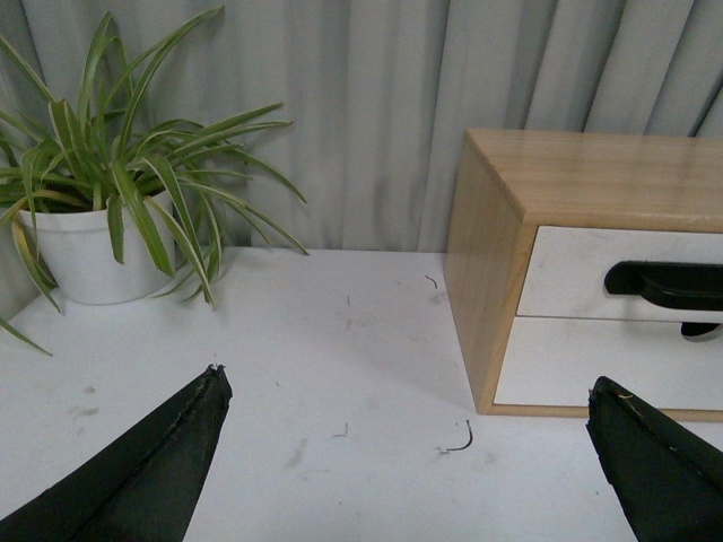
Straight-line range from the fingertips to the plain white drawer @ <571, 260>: 10.9 inches.
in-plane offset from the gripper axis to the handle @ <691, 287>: Right 9.1 inches and down 3.9 inches.
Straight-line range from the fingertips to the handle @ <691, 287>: 12.7 inches.
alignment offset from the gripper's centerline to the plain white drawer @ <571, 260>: Right 5.8 inches and down 3.4 inches.
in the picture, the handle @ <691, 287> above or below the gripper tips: Above.
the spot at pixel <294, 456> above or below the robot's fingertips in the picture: Below.
